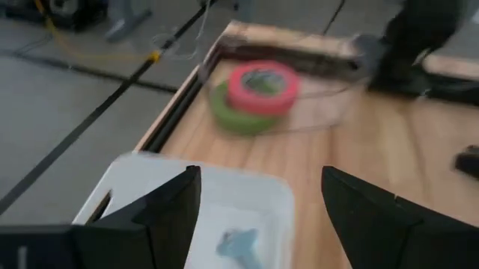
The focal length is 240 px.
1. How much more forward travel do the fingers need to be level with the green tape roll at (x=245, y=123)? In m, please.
Something like 0.271 m.
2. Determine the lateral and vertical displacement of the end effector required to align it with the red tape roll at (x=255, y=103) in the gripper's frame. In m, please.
To center the red tape roll at (x=255, y=103) on the tool axis, the gripper moves 0.011 m to the right and 0.025 m down.
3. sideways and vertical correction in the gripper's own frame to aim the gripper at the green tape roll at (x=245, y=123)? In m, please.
Shift 0.006 m to the left and 0.056 m down.
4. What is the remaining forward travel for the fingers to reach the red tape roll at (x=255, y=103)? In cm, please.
Close to 27.7 cm.
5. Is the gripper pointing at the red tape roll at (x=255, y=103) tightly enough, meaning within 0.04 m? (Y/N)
Y.
